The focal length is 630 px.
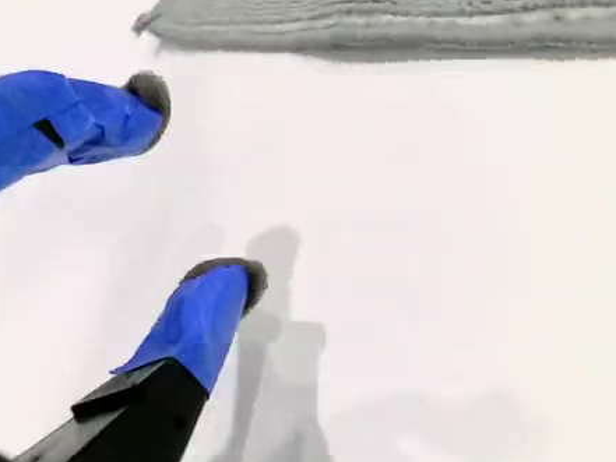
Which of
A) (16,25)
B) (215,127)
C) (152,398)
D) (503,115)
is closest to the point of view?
(152,398)

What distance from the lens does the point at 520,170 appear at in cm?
12.7

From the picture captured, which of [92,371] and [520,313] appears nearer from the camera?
[520,313]

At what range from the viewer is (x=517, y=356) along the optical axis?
0.390ft

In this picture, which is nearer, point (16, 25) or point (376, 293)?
point (376, 293)

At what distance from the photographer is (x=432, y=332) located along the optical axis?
0.131 metres

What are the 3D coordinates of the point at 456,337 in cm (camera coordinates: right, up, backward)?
(2.9, -2.1, -12.7)

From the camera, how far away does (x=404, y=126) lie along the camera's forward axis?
148mm

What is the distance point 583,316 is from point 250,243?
88 mm

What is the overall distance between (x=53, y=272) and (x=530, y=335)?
18.3 cm

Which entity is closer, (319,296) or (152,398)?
(152,398)

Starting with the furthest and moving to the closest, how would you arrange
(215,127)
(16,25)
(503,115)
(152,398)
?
1. (16,25)
2. (215,127)
3. (503,115)
4. (152,398)

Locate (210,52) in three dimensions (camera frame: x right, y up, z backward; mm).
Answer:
(-33, 60, -209)

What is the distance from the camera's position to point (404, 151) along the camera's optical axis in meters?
0.146

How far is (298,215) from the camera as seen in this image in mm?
163

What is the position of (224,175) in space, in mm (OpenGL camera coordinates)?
(-25, 17, -187)

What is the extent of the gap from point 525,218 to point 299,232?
58mm

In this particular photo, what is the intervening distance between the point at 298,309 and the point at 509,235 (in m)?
0.055

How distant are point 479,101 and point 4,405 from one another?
0.659ft

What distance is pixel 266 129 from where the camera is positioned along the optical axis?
0.589 feet

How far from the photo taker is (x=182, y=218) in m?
0.195

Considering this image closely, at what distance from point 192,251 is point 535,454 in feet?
0.360

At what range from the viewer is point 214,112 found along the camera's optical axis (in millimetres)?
199
